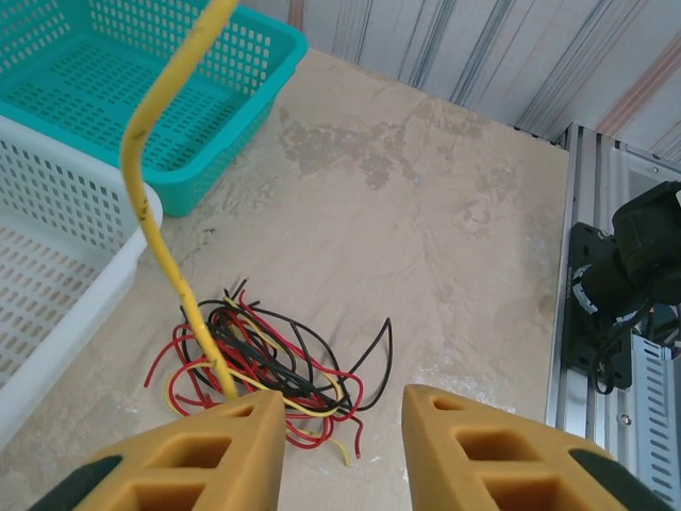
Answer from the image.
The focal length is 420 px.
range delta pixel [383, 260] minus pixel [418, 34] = -17.9cm
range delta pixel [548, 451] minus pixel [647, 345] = -38.7cm
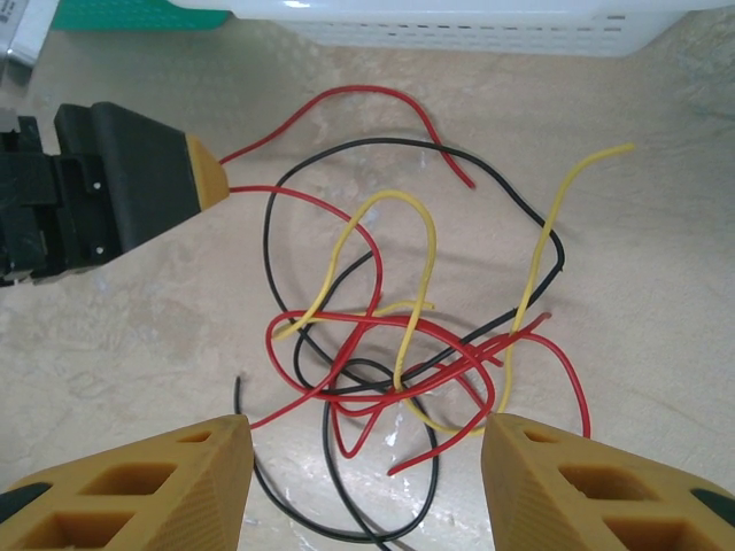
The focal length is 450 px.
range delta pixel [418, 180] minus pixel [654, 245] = 4.5cm
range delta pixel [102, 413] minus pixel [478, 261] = 8.7cm
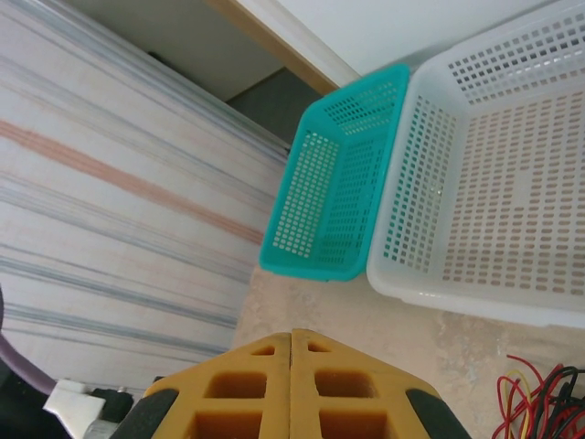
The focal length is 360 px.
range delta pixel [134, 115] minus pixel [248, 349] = 69.1cm
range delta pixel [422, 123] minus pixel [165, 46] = -271.2cm
